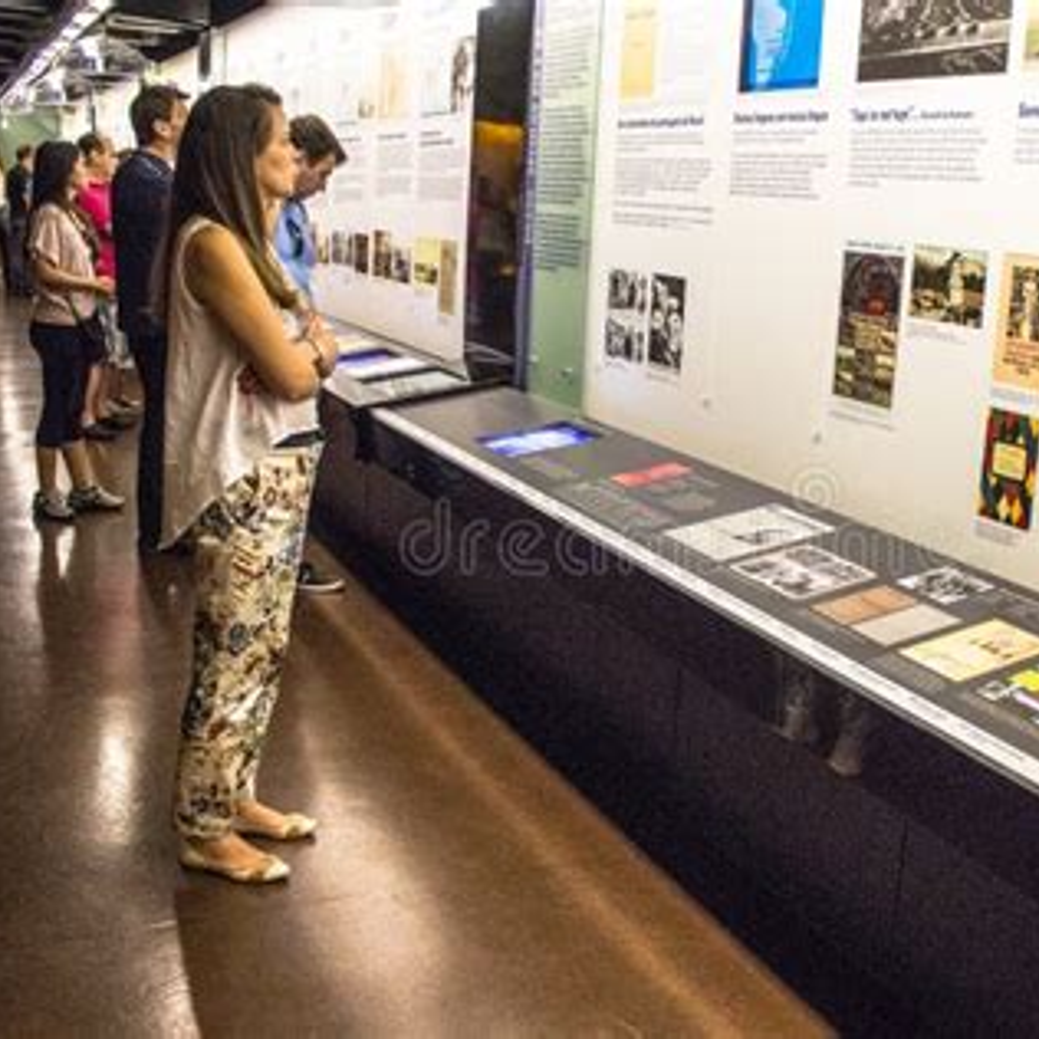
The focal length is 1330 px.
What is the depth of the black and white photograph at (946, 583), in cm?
261.0
